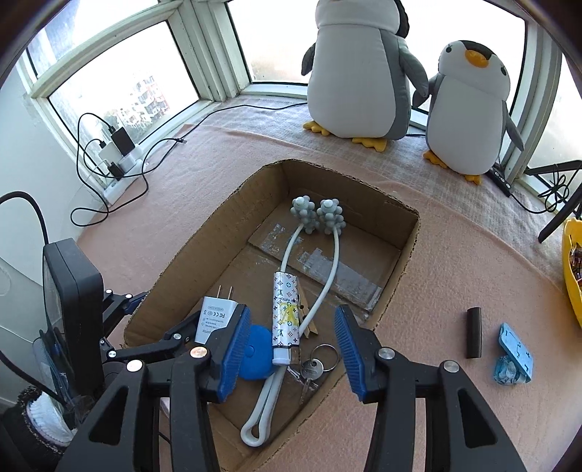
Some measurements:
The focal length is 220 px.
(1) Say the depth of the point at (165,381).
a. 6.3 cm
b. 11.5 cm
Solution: a
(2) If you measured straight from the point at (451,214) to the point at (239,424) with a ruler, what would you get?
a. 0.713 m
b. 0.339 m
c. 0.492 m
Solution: b
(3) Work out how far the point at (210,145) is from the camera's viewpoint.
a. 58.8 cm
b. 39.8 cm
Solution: b
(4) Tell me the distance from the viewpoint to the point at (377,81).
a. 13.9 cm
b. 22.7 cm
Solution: b
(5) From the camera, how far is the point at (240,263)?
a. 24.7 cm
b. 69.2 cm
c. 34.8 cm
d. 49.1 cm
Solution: a
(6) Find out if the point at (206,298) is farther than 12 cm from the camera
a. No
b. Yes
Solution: b
